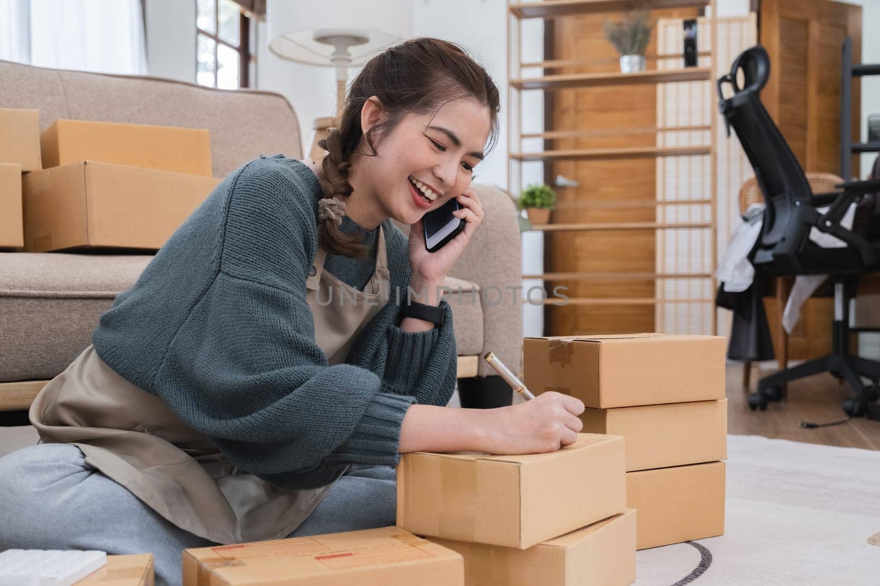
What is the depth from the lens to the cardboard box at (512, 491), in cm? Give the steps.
Edge pixels: (396, 510), (626, 482)
Physical span parallel to the image plane ≈ 24.0 cm
Span in pixels = √((626 - 396)² + (510 - 482)²) = 232 px
Focal length ≈ 820 px
Depth = focal length × physical span / span in pixels = 820 × 24.0 / 232 = 84.8 cm
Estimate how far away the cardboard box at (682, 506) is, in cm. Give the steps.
Edge pixels: (627, 505), (725, 505)
Physical span parallel to the image plane ≈ 14.2 cm
Span in pixels = 725 - 627 = 98 px
Depth = focal length × physical span / span in pixels = 820 × 14.2 / 98 = 118.8 cm
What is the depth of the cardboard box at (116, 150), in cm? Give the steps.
Edge pixels: (40, 143), (210, 151)
Physical span parallel to the image plane ≈ 35.0 cm
Span in pixels = √((210 - 40)² + (151 - 143)²) = 170 px
Depth = focal length × physical span / span in pixels = 820 × 35.0 / 170 = 168.8 cm
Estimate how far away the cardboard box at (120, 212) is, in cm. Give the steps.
Edge pixels: (22, 188), (219, 183)
Physical span parallel to the image plane ≈ 36.4 cm
Span in pixels = √((219 - 22)² + (188 - 183)²) = 197 px
Depth = focal length × physical span / span in pixels = 820 × 36.4 / 197 = 151.5 cm
